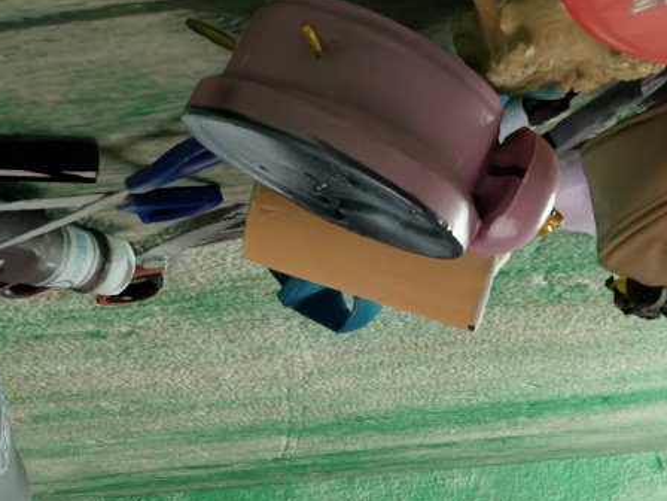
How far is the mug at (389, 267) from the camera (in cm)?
68.2
